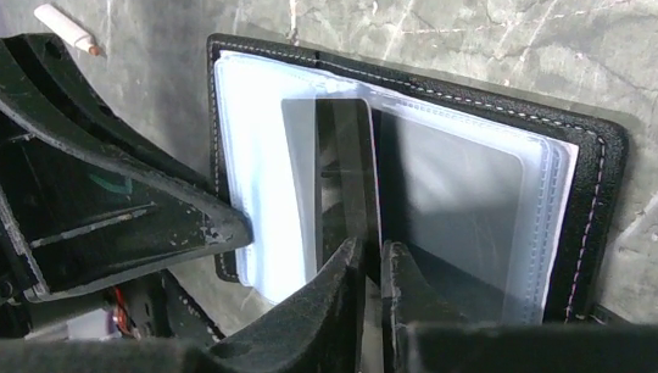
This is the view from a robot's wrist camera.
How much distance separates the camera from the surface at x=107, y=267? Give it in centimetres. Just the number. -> 22.5
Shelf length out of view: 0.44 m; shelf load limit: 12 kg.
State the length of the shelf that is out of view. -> The shelf is 0.44 m long.
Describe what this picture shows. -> Dark gripper jaws are at a dark card over an open black card holder with clear plastic sleeves, lying on a scuffed grey surface.
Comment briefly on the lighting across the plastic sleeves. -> Uneven, with bright glare and shadows
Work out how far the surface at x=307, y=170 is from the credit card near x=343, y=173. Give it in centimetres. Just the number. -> 1.9
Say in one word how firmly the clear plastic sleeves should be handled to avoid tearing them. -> Gently
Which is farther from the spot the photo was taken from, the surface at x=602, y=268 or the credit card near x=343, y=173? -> credit card near x=343, y=173
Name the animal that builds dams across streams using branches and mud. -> The beaver builds dams across streams using branches and mud.
